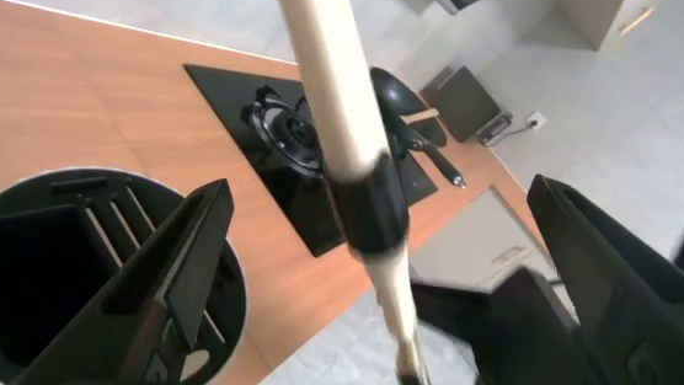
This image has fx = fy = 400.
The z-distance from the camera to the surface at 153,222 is 23 centimetres.
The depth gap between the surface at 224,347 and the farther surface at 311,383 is 128 centimetres.
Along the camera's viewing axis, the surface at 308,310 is 57 centimetres out.
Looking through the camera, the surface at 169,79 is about 66 centimetres away.
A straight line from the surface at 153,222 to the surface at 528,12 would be 186 centimetres long.
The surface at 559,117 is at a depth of 182 centimetres.
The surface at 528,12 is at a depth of 166 centimetres.
